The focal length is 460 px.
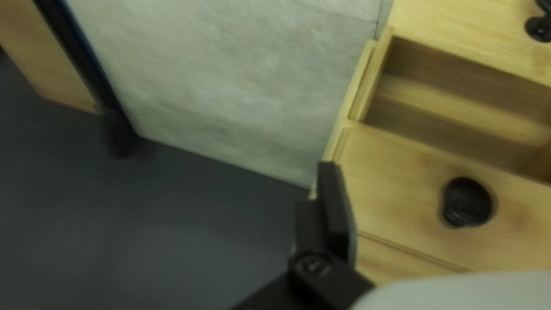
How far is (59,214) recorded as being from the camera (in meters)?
0.647

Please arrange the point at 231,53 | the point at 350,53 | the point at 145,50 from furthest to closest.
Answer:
1. the point at 145,50
2. the point at 231,53
3. the point at 350,53

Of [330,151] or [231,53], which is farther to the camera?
[231,53]

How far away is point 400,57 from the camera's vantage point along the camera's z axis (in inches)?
13.39

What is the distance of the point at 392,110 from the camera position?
38.6 cm

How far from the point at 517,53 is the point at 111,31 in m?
0.382

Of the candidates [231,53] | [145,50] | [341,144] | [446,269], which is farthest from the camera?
[145,50]

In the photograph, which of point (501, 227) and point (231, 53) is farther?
point (231, 53)

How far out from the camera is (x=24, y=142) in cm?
70.2

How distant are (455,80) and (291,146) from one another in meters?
0.230

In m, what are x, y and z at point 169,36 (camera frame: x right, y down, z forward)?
(-0.101, -0.113, 0.444)

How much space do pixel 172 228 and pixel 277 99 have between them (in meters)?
0.264

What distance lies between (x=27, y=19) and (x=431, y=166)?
0.453 metres

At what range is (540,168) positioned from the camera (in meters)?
0.351

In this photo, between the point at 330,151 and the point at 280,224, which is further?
the point at 280,224

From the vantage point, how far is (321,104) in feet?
1.464

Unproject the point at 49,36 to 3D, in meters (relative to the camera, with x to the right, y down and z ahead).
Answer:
(-0.254, -0.133, 0.525)

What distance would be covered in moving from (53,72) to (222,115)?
24.0 centimetres

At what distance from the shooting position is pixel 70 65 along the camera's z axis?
0.562 metres

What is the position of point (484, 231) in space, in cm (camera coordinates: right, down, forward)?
(13.2, 4.8, 29.0)

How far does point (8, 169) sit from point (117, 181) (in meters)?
0.167

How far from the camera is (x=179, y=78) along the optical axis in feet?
1.641

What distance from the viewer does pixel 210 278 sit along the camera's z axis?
59.3 cm
